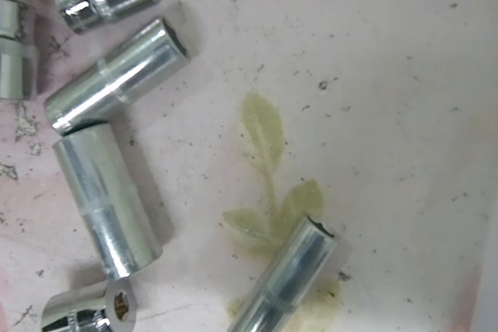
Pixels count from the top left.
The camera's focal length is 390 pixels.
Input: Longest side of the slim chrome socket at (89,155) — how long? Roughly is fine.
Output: Approximately 5 centimetres.
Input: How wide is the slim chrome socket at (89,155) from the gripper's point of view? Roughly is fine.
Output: About 2 centimetres across.
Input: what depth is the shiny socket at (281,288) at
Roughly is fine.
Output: It's 13 centimetres away.
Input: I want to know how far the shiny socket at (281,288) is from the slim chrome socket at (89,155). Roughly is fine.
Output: Best guess: 7 centimetres.
